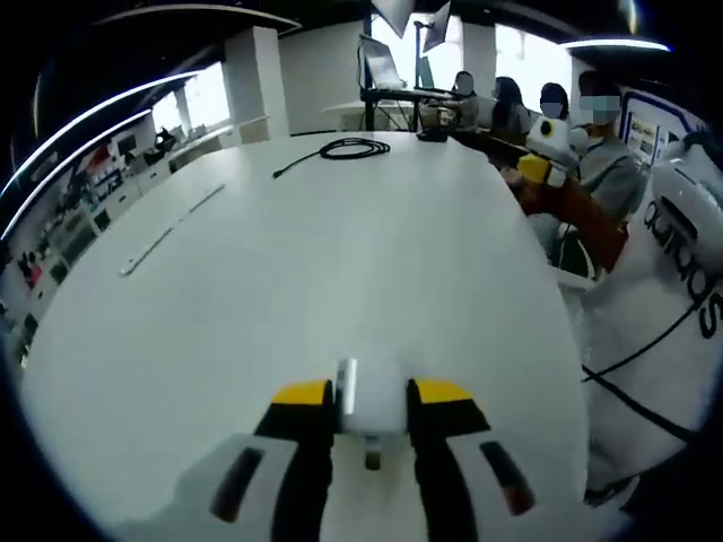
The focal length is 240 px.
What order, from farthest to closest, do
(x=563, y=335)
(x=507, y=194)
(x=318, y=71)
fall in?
(x=318, y=71) > (x=507, y=194) > (x=563, y=335)

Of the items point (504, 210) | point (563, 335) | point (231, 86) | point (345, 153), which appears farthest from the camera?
point (231, 86)

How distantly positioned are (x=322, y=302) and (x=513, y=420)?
17.0cm

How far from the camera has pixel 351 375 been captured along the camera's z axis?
9.8cm

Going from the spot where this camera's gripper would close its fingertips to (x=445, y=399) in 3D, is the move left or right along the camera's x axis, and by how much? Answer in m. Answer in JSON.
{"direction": "right", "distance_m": 0.035}

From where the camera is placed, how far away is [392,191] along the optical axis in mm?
334

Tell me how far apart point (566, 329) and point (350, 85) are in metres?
5.403

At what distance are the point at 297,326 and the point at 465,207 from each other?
0.257 m

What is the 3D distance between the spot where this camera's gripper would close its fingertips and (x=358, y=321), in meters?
0.053

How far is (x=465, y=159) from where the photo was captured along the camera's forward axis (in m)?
0.453

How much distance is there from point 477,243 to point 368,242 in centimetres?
11.7

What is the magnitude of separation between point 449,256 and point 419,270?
0.037 meters

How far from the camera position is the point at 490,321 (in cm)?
16.5

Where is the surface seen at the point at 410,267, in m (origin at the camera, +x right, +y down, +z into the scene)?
(0.040, -0.002, 0.216)

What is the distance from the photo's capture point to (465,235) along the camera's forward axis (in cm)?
24.6

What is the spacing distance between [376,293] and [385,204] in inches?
5.95

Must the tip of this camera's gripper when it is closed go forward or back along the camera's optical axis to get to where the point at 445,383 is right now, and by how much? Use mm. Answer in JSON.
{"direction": "back", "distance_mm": 29}

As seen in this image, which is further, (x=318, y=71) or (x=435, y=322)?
(x=318, y=71)

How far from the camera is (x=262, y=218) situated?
0.303 meters

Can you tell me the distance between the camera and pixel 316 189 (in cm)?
35.7

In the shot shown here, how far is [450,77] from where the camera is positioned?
3267 mm

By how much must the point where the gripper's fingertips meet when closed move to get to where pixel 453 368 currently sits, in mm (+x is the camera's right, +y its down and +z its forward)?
(61, 16, 17)

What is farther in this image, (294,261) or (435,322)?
(294,261)

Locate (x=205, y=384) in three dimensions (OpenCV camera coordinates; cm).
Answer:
(-12.3, 8.8, 13.5)

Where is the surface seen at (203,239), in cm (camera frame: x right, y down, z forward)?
(-23.3, -4.2, 28.1)

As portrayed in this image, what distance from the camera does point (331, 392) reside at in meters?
0.100
